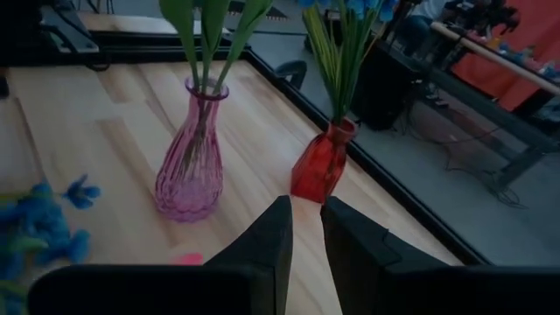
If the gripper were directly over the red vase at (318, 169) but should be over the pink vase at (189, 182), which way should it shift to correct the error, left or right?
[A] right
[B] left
[B]
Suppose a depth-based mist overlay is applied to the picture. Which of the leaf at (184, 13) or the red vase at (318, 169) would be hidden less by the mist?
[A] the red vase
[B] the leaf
[B]
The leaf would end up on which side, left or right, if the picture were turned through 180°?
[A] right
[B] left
[A]
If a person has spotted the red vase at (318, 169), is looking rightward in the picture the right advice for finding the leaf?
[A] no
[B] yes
[A]
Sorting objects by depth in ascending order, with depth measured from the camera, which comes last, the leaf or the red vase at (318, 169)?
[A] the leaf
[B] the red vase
[B]
